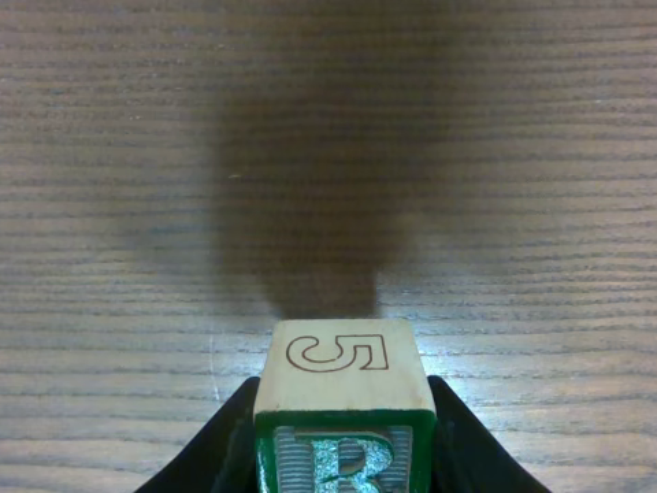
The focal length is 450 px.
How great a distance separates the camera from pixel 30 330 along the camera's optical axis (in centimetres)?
13.0

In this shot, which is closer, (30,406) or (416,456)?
(416,456)

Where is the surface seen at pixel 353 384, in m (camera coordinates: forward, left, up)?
(0.077, -0.004, -0.024)

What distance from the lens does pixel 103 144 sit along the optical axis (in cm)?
12.1

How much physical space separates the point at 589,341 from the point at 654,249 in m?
0.03

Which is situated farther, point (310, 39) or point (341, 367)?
point (310, 39)

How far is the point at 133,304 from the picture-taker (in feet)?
0.42

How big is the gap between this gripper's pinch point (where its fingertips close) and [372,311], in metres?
0.04

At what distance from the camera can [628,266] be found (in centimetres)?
12.7

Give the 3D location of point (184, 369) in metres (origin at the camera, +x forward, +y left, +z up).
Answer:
(0.132, 0.043, -0.036)

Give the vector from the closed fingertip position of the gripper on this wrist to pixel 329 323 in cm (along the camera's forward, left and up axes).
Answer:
(0.3, 0.0, 1.7)

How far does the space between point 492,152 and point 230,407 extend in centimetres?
9.3

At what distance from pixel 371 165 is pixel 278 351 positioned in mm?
59

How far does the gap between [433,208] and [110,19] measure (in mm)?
99

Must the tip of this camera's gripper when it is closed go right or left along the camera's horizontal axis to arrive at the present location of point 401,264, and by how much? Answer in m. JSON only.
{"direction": "right", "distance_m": 0.020}

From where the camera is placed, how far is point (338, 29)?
116mm

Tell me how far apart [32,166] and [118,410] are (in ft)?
0.24

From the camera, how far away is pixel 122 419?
0.441ft

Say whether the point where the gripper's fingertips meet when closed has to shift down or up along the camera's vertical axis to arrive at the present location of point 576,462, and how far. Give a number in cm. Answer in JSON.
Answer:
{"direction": "down", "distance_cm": 3.4}

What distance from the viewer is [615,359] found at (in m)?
0.13

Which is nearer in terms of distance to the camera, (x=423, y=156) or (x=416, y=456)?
(x=416, y=456)

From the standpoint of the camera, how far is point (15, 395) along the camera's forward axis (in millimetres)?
133

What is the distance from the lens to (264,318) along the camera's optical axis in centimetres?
12.9

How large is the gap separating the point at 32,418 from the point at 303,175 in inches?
4.30

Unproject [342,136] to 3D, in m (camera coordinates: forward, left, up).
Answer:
(0.121, -0.004, 0.030)
